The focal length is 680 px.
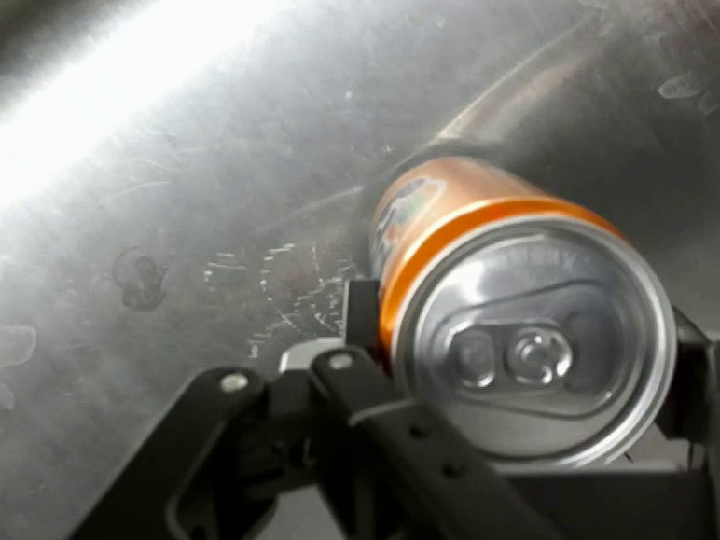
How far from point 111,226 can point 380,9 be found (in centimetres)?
11.4

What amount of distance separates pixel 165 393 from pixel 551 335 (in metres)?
0.16

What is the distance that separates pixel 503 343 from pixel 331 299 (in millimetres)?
108

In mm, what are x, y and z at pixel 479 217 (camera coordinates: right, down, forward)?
(24, -11, 136)

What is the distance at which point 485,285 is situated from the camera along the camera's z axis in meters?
0.14

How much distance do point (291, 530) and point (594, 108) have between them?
7.36 inches

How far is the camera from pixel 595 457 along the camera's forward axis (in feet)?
0.45

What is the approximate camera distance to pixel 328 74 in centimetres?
21.7

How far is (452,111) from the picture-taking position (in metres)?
0.22

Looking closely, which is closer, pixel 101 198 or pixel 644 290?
pixel 644 290

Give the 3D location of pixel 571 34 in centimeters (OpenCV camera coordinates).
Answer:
(6.6, -7.4, 21.1)

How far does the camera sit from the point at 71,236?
9.19 inches

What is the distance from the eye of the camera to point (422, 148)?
0.729 ft

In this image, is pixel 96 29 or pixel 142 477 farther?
pixel 96 29

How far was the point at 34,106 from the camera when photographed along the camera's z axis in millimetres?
221

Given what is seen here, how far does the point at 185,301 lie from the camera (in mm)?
239
